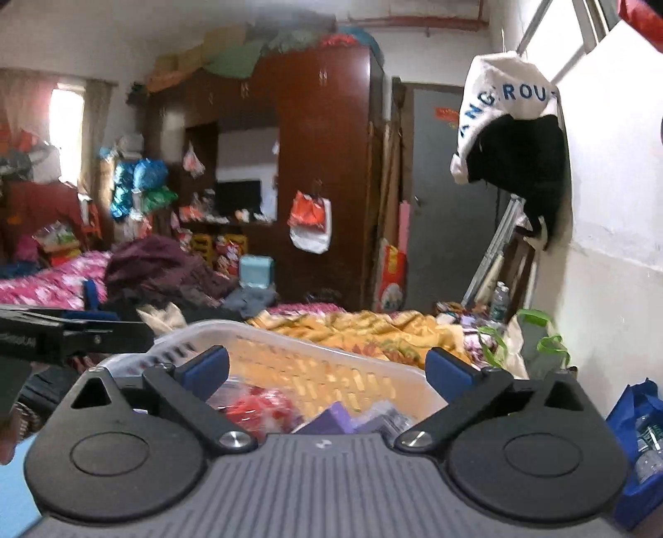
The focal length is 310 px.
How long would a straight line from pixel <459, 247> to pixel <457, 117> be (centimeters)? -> Around 110.0 centimeters.
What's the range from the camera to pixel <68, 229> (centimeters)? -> Around 212.5 centimeters.
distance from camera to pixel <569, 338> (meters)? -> Around 0.807 meters.
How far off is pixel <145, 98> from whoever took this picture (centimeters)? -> Around 278.7 centimeters.
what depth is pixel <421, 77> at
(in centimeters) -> Around 233.0 centimeters.
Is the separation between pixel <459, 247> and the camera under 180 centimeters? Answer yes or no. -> No.
